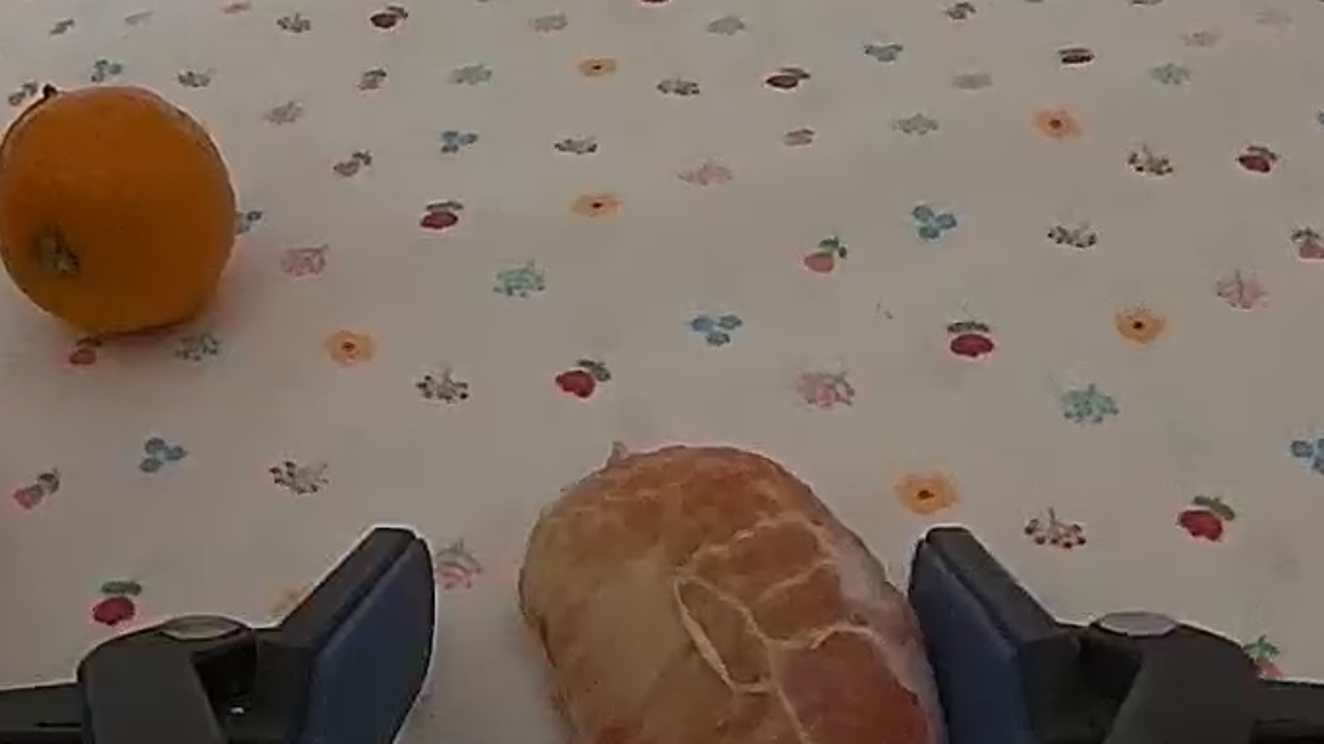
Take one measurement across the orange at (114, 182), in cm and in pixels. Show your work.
Physical size ~ 3.9 cm
Opposite edges: (114, 85), (114, 339)
Size in pixels = 339 - 85 = 254 px
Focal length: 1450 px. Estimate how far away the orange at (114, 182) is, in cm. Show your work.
Distance from the camera = focal length * physical size / size in pixels = 1450 * 3.9 / 254 = 22.3 cm
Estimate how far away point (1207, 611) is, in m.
0.165
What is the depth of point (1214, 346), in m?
0.204
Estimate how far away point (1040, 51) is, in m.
0.277
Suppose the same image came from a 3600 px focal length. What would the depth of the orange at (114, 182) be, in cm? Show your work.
Distance from the camera = focal length * physical size / size in pixels = 3600 * 3.9 / 254 = 55.3 cm
